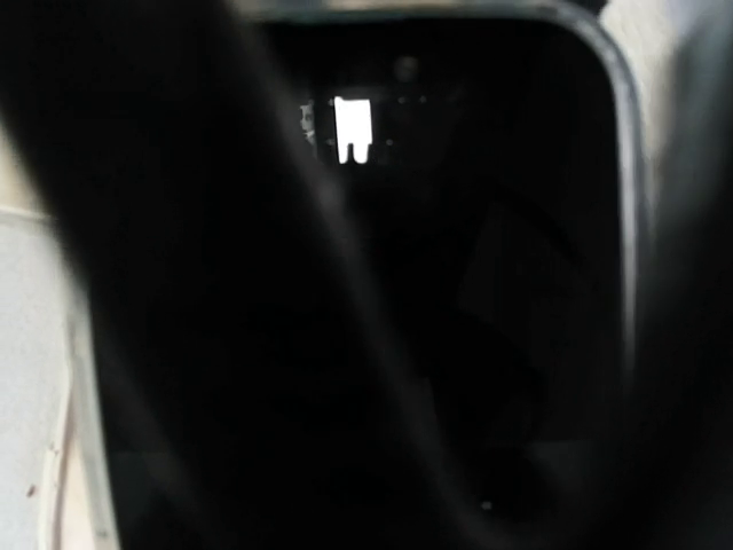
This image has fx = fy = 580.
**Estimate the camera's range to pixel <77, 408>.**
Somewhere near 19.8 centimeters.

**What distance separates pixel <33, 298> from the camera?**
Approximately 19.8 centimeters.

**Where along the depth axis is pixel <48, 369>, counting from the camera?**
19.5 centimeters.

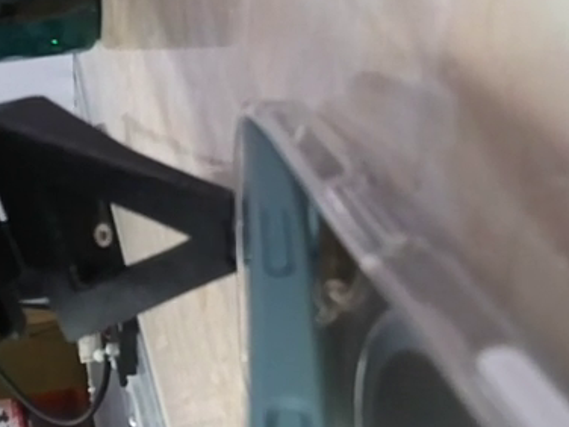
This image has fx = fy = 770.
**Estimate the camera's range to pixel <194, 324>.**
Somewhere near 28.1 centimeters.

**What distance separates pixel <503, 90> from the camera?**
Approximately 8.8 centimeters.

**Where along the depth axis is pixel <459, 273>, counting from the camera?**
9.8 centimeters.

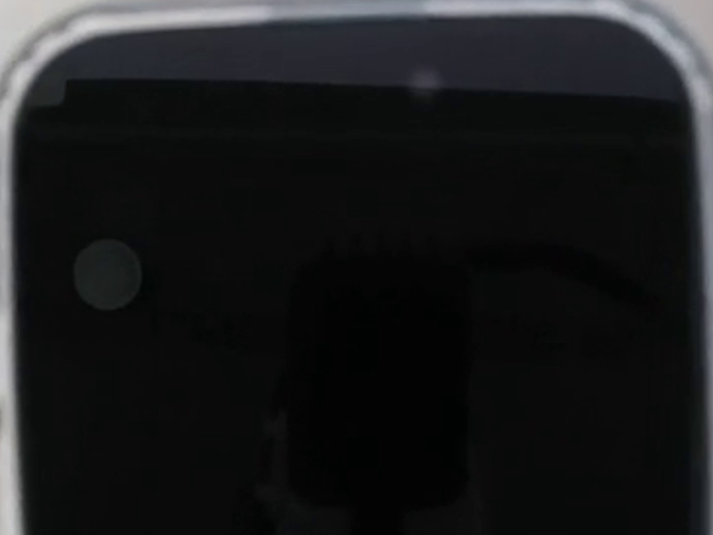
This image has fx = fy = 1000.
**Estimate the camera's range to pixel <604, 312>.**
Somewhere near 9.7 centimeters.

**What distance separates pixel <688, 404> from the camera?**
Approximately 9.6 centimeters.

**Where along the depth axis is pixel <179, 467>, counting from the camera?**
9.8 centimeters.

